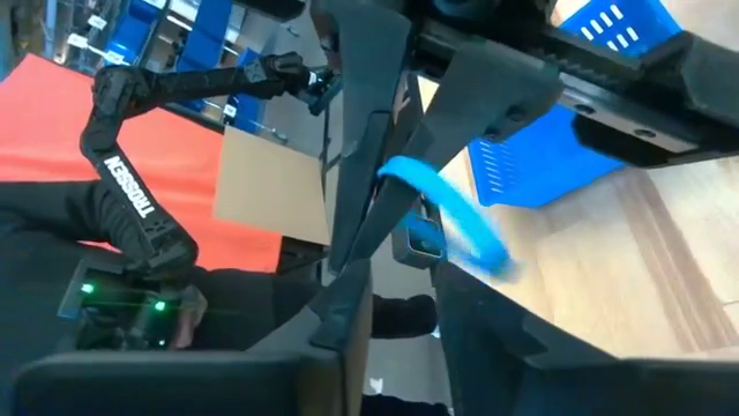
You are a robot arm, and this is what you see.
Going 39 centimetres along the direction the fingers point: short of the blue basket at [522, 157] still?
No.
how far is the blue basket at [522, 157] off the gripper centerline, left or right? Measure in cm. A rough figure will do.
Right 13 centimetres.
